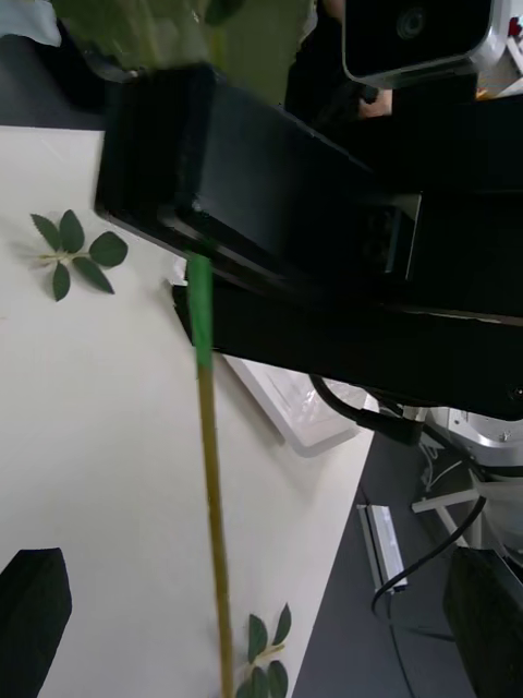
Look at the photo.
the spot at pixel [336, 688] range from camera = 155.8 centimeters
the spot at pixel [380, 344] range from camera = 11.2 centimeters
the spot at pixel [59, 308] range from camera = 45.9 centimeters
the spot at pixel [461, 598] range from camera = 9.5 centimeters
the spot at pixel [413, 33] range from camera = 11.9 centimeters
the spot at pixel [80, 369] range from camera = 44.8 centimeters
distance the spot at pixel [80, 369] to the spot at pixel [426, 518] = 280.6 centimeters
